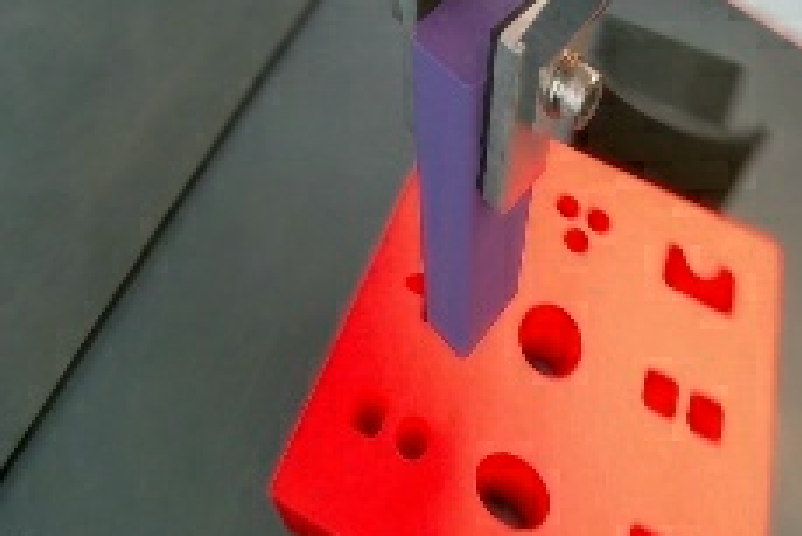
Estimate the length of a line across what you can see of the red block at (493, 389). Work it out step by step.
True size ~ 22.9 cm
Endpoints: (344, 322), (769, 513)
Size in pixels = sqrt((769 - 344)**2 + (513 - 322)**2) = 466 px
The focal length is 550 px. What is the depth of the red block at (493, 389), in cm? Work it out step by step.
Depth = focal length * true size / size in pixels = 550 * 22.9 / 466 = 27.0 cm
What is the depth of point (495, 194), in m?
0.13
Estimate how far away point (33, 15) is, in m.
0.32
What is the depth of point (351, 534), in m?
0.25
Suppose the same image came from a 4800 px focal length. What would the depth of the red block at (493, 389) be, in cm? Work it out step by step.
Depth = focal length * true size / size in pixels = 4800 * 22.9 / 466 = 235.9 cm
